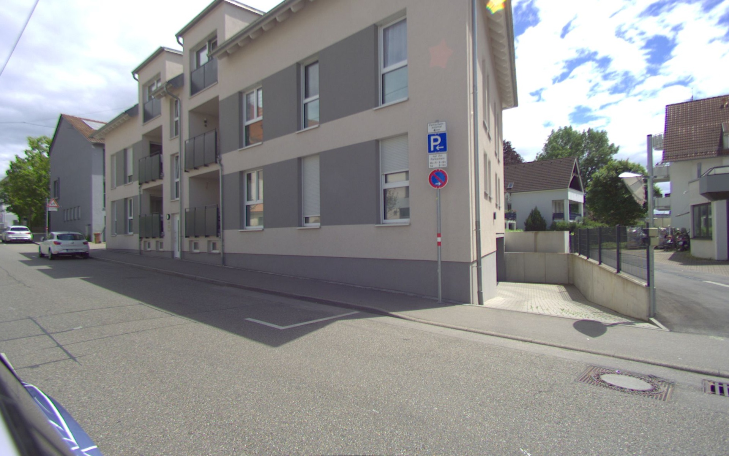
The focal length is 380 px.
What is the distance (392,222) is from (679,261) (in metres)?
16.0

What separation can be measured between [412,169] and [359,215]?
6.37ft

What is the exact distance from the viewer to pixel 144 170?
20.5 m

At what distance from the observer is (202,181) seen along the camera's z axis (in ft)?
56.9

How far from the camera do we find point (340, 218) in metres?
10.5

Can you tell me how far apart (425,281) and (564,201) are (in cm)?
5241

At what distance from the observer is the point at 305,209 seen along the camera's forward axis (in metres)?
11.7

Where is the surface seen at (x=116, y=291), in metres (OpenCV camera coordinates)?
(-6.40, 1.65, 10.00)

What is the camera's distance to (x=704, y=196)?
17737 millimetres

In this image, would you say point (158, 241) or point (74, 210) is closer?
point (158, 241)

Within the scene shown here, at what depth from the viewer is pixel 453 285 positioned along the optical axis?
26.6 ft

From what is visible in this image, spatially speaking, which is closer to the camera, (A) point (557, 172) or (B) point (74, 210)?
(B) point (74, 210)

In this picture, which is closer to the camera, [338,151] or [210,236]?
[338,151]

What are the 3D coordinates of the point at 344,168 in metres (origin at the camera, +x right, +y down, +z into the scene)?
(-0.40, -1.56, 10.38)

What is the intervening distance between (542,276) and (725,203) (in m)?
7.88

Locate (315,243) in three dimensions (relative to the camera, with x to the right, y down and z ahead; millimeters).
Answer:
(-1277, 467, 11140)

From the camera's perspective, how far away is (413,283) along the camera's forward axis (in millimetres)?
8863

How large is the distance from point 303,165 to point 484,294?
645cm

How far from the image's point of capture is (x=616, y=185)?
141 feet

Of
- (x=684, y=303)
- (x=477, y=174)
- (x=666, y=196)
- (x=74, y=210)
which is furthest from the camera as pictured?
(x=74, y=210)

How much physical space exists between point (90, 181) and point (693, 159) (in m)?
51.5

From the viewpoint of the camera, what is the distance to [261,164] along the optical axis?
42.7 ft

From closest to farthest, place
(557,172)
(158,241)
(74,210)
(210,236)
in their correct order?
(210,236)
(158,241)
(74,210)
(557,172)
